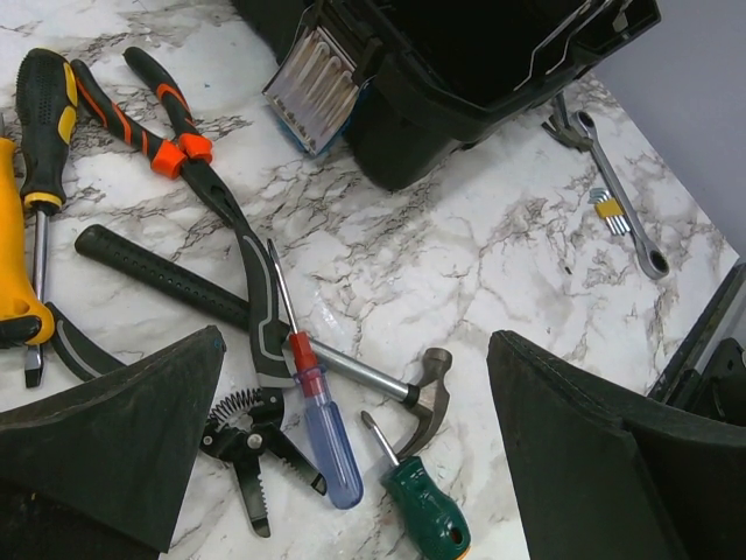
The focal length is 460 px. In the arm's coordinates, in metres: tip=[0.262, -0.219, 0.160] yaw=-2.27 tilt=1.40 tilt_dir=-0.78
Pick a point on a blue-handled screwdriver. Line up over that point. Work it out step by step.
Blue-handled screwdriver: pixel (324, 434)
Where the gripper would land: (265, 423)
Error right in the picture: about 0.034 m
Error up in the picture: about -0.004 m
Picture right, in the arm's axes = (cos(yaw), sin(yaw)) = (cos(-2.27), sin(-2.27)) = (-0.644, -0.765)
Picture up, in the arm's axes = (-sin(yaw), cos(yaw)) = (0.765, -0.644)
Move = error right * picture right + error up * picture up = 0.034 * (-0.644, -0.765) + (-0.004) * (0.765, -0.644) = (-0.025, -0.023) m
Goal = tip + move = (0.262, -0.219) + (-0.025, -0.023) = (0.237, -0.242) m
Length of the move = sqrt((-0.025)^2 + (-0.023)^2) = 0.034 m
Already lined up (within 0.02 m)? 0.034 >= 0.02, so no
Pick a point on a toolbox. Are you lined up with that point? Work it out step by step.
Toolbox: pixel (466, 82)
Where the gripper would land: (265, 423)
Error right in the picture: about 0.152 m
Error up in the picture: about 0.333 m
Picture right, in the arm's axes = (cos(yaw), sin(yaw)) = (cos(-2.27), sin(-2.27)) = (-0.644, -0.765)
Picture up, in the arm's axes = (-sin(yaw), cos(yaw)) = (0.765, -0.644)
Move = error right * picture right + error up * picture up = 0.152 * (-0.644, -0.765) + 0.333 * (0.765, -0.644) = (0.157, -0.331) m
Goal = tip + move = (0.262, -0.219) + (0.157, -0.331) = (0.419, -0.550) m
Length of the move = sqrt(0.157^2 + (-0.331)^2) = 0.366 m
Lined up (within 0.02 m)? 0.366 >= 0.02, so no
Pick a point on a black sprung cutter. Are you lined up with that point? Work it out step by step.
Black sprung cutter: pixel (245, 438)
Where the gripper would land: (265, 423)
Error right in the picture: about -0.009 m
Error up in the picture: about -0.008 m
Picture right, in the arm's axes = (cos(yaw), sin(yaw)) = (cos(-2.27), sin(-2.27)) = (-0.644, -0.765)
Picture up, in the arm's axes = (-sin(yaw), cos(yaw)) = (0.765, -0.644)
Move = error right * picture right + error up * picture up = -0.009 * (-0.644, -0.765) + (-0.008) * (0.765, -0.644) = (0.000, 0.012) m
Goal = tip + move = (0.262, -0.219) + (0.000, 0.012) = (0.262, -0.207) m
Length of the move = sqrt(0.000^2 + 0.012^2) = 0.012 m
Lined up (within 0.02 m)? 0.012 < 0.02, so yes
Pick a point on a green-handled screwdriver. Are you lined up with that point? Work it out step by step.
Green-handled screwdriver: pixel (426, 513)
Where the gripper would land: (265, 423)
Error right in the picture: about 0.094 m
Error up in the picture: about -0.044 m
Picture right, in the arm's axes = (cos(yaw), sin(yaw)) = (cos(-2.27), sin(-2.27)) = (-0.644, -0.765)
Picture up, in the arm's axes = (-sin(yaw), cos(yaw)) = (0.765, -0.644)
Move = error right * picture right + error up * picture up = 0.094 * (-0.644, -0.765) + (-0.044) * (0.765, -0.644) = (-0.094, -0.044) m
Goal = tip + move = (0.262, -0.219) + (-0.094, -0.044) = (0.168, -0.263) m
Length of the move = sqrt((-0.094)^2 + (-0.044)^2) = 0.104 m
Lined up (within 0.02 m)? 0.104 >= 0.02, so no
